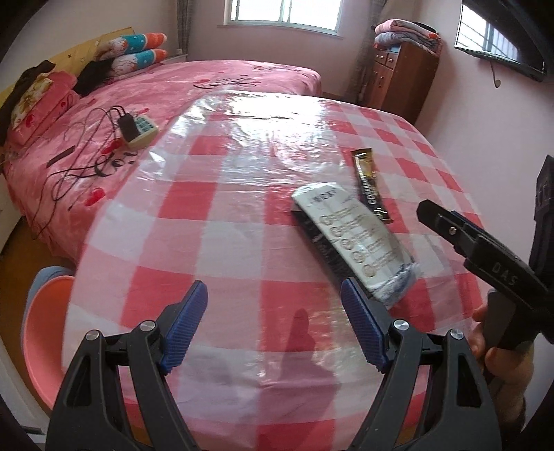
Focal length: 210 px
The point at (x=101, y=246) has a depth from the camera of 15 cm.
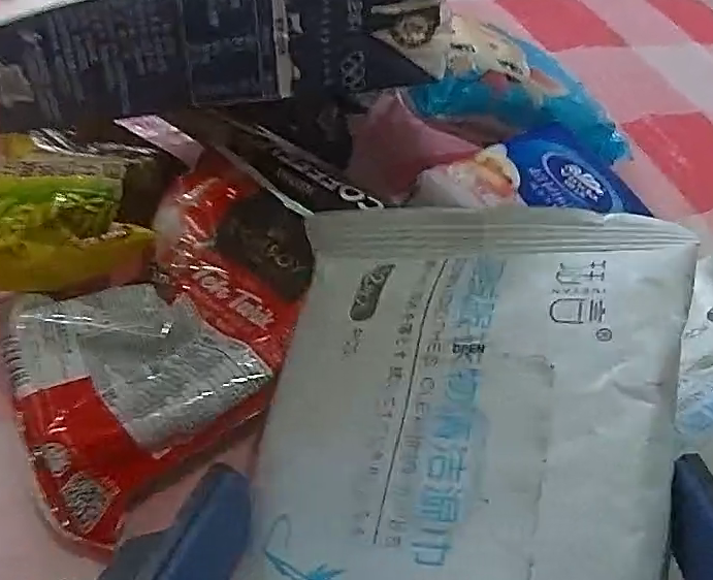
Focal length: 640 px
The point at (x=112, y=442) has a depth from the camera of 14 cm.
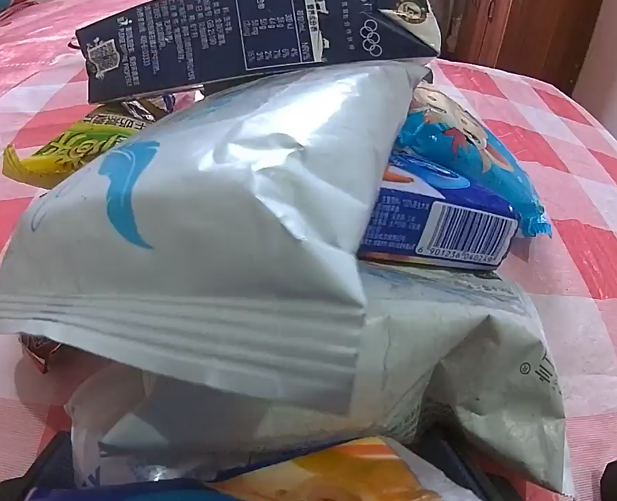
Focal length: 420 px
The point at (x=421, y=125) has a depth from the camera of 16 cm.
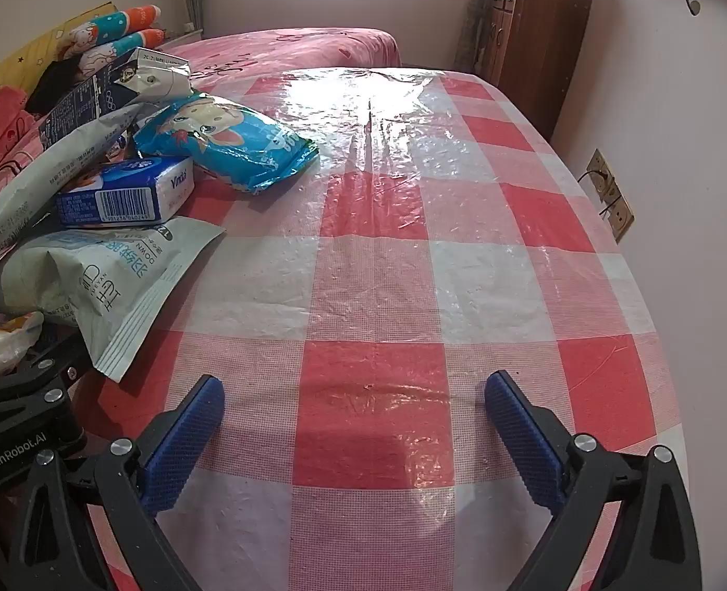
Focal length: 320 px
The point at (x=293, y=150) has a depth from the camera of 18 cm.
